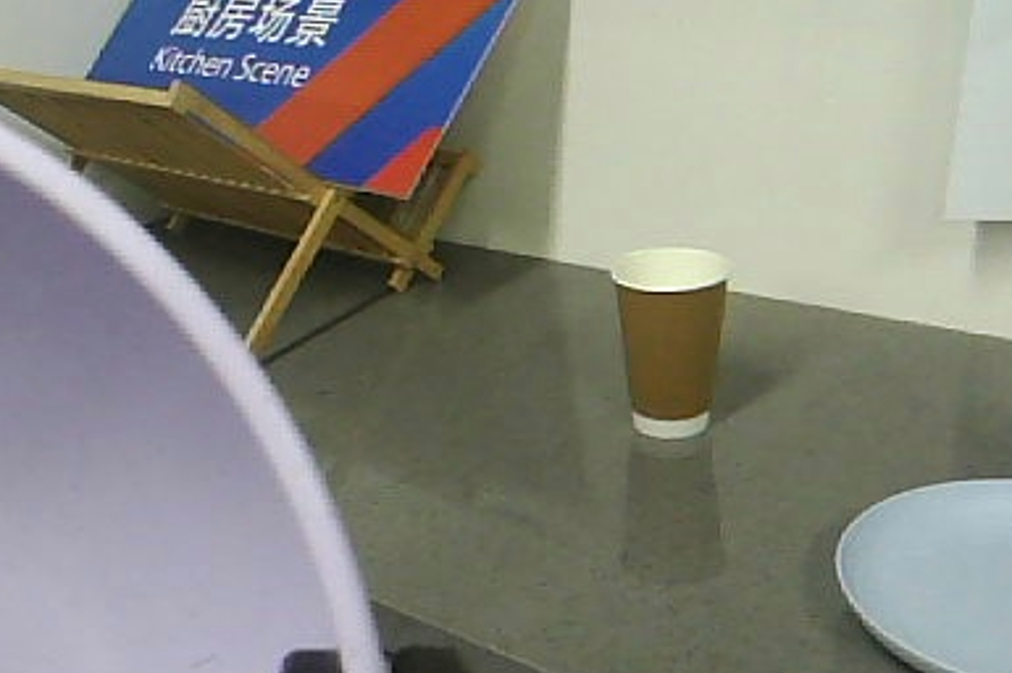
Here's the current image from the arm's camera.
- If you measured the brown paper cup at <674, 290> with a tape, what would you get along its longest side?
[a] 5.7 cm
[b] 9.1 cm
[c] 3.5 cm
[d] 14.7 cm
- d
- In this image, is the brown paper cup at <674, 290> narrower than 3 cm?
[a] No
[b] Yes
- a
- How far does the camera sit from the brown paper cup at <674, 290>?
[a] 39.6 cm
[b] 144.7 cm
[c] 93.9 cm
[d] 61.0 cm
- c
